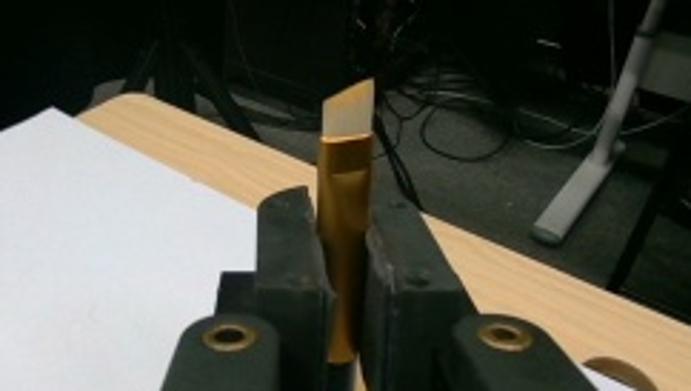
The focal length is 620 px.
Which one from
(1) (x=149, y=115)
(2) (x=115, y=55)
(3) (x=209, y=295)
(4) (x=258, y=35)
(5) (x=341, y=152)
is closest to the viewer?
(5) (x=341, y=152)

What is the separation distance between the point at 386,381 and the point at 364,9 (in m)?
1.778

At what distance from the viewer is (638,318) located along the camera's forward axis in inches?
18.18

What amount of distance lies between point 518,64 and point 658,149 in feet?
1.614

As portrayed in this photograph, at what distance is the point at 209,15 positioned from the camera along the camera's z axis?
1.749 meters

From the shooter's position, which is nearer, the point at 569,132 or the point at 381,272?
the point at 381,272

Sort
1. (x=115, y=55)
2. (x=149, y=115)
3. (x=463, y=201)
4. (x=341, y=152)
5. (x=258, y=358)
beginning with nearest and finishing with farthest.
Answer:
1. (x=258, y=358)
2. (x=341, y=152)
3. (x=149, y=115)
4. (x=115, y=55)
5. (x=463, y=201)

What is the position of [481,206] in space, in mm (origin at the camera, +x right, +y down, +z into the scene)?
(334, 29, 1599)

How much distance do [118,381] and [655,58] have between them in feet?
4.872

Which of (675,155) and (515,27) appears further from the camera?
(515,27)

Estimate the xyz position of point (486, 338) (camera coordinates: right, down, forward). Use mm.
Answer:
(17, 17, 76)

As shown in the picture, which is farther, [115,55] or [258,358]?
[115,55]

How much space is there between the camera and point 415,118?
1928 millimetres

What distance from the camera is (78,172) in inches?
20.43

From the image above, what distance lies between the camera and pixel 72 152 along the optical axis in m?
0.541

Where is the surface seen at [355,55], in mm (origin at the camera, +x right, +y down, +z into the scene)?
(24, -400, 1797)

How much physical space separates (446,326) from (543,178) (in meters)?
1.707

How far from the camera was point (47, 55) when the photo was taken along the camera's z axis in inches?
46.86

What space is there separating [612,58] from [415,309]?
1919 millimetres

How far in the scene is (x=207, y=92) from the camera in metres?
1.621

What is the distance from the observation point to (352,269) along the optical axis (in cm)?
9.8

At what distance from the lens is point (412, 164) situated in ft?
5.694

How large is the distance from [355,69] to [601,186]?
73.2 cm
